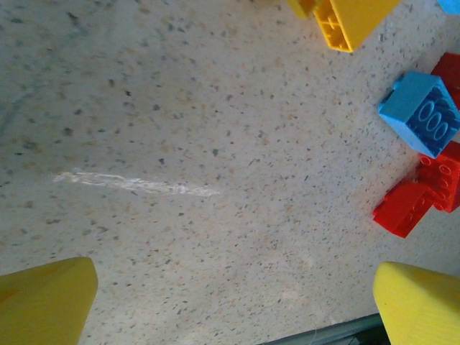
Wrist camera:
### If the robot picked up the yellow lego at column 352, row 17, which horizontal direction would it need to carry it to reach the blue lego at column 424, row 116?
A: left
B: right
B

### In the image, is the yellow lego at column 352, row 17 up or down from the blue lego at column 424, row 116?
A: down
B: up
B

